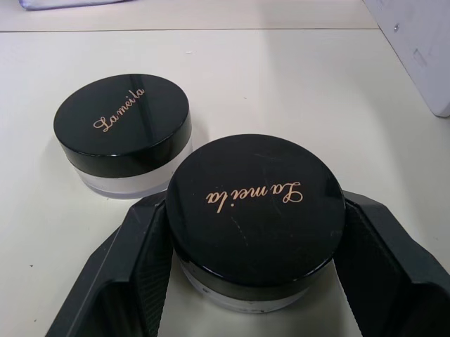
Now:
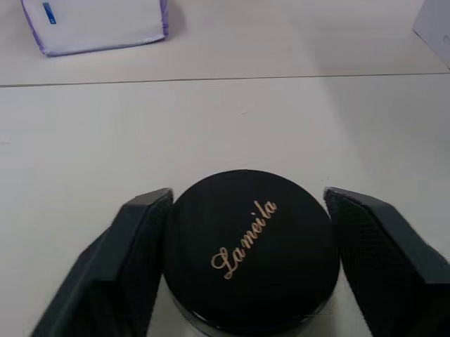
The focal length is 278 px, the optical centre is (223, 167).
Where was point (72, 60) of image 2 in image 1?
[48, 14]
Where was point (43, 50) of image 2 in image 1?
[22, 4]
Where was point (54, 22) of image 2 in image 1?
out of view
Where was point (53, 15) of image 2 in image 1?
out of view
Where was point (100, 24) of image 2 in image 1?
out of view
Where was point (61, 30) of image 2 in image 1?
out of view
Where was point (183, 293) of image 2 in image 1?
on the gripper
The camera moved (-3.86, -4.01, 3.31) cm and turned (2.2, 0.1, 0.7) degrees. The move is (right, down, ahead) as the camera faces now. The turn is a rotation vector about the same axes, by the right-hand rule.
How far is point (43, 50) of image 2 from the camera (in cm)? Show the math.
Same point in image 1: (22, 4)
Lens distortion: small
Without the rotation = (22, 4) rotated by (-2.2, -0.1, -0.7) degrees = (24, 20)
Shift in y = 20 - 50 = -30 px
Pixels from centre = 20 - 167 = -147 px
Depth = (focal length * move down - pixels from centre * move ahead) / shift = (278 * (-4.01) - (-147) * 3.31) / (-30) = (-1114.78 - (-486.57)) / (-30) = -628.21 / (-30) = 20.9 cm
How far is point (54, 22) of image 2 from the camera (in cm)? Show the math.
Same point in image 1: out of view, so can't triangulate
Depth: about 19.4 cm
